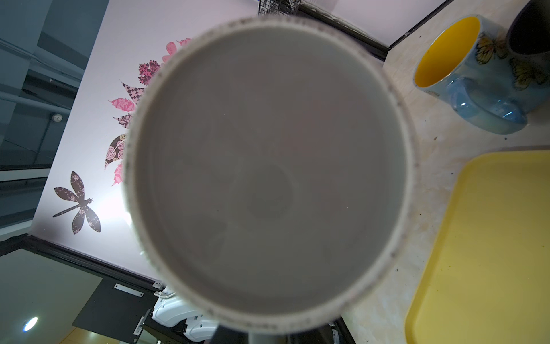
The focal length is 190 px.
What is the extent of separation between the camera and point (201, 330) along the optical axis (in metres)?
0.40

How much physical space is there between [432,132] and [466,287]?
0.802ft

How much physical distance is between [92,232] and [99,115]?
382 millimetres

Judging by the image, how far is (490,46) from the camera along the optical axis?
0.21 m

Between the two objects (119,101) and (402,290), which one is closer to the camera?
(402,290)

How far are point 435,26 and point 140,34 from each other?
0.87m

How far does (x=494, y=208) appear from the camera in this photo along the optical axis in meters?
0.23

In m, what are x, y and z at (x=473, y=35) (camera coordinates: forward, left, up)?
(0.238, -0.256, 0.147)

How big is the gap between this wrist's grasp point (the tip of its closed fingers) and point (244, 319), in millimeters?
44

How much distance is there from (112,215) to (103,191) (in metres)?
0.09

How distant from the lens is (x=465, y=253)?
0.799 feet

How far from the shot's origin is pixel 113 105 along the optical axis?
2.186 ft

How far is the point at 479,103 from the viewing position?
212 mm

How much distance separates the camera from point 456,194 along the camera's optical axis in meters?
0.27

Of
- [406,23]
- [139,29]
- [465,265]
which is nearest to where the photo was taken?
[465,265]

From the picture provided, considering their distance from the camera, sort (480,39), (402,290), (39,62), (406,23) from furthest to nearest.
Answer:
(39,62)
(406,23)
(402,290)
(480,39)

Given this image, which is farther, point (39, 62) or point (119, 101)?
point (39, 62)

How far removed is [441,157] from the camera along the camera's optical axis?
325 mm

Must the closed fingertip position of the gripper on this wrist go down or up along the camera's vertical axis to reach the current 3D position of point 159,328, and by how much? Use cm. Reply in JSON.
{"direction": "down", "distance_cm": 27.0}

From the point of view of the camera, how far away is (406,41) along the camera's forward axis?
1.833ft

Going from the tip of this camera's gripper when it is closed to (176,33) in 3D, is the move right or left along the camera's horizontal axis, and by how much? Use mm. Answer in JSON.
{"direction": "left", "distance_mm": 315}

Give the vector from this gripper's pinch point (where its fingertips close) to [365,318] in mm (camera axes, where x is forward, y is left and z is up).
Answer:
(260, -184, -217)

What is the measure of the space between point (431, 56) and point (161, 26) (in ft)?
2.55

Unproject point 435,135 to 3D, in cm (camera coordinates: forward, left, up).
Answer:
(35.1, -30.8, 4.7)

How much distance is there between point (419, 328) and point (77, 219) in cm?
96.3

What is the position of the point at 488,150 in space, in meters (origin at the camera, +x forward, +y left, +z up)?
(0.263, -0.303, 0.017)

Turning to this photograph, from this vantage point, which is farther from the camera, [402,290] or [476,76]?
[402,290]
